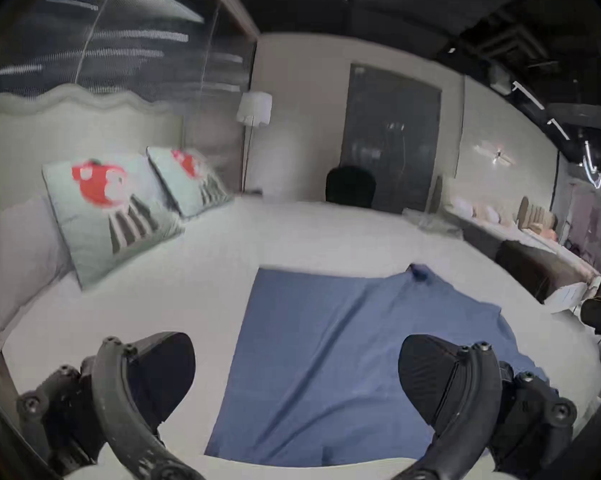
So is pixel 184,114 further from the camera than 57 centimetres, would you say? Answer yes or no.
Yes
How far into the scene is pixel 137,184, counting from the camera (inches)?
20.1
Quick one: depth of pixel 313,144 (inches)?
100.4
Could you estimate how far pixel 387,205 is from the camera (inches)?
110.6
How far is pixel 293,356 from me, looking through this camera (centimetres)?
28.4
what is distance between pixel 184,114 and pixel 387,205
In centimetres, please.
274.7
